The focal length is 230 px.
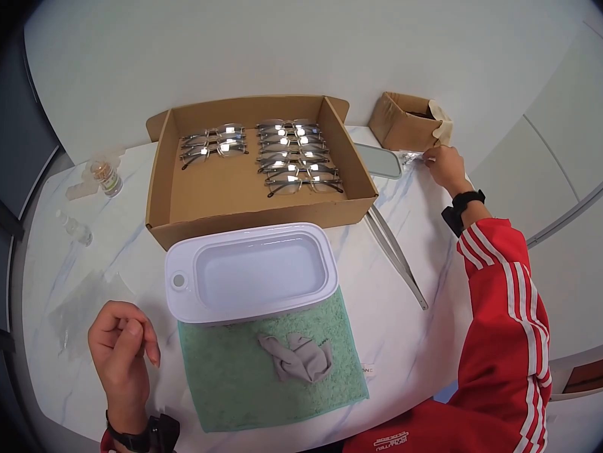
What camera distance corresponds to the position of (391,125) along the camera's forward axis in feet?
1.492

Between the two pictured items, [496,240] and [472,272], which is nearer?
[496,240]

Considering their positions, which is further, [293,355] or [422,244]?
[422,244]

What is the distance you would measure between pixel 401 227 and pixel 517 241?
22.3cm

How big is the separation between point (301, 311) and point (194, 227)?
0.184m

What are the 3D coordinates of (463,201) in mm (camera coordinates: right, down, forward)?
(287, -46, 339)

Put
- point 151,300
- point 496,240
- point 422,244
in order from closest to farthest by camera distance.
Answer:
point 496,240, point 151,300, point 422,244

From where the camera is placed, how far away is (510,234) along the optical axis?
248 millimetres

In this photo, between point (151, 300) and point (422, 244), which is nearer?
point (151, 300)

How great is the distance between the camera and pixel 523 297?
185mm

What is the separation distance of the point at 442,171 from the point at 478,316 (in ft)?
0.945

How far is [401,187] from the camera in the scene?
17.84 inches

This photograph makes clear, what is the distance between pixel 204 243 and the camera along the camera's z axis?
268mm

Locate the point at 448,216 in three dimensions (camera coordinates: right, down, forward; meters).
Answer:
(0.291, -0.021, 0.393)

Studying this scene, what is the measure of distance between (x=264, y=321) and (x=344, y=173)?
283 mm

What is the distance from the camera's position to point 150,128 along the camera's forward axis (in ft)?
1.260

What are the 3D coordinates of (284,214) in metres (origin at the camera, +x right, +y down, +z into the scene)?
(-0.022, -0.015, 0.296)

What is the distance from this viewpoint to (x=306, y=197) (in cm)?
39.9

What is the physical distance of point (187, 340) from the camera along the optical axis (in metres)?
0.263

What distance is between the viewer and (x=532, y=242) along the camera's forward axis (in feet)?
3.259

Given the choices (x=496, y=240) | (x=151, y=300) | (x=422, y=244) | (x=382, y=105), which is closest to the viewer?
(x=496, y=240)

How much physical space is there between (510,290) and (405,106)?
46.6 cm

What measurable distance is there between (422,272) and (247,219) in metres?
0.304
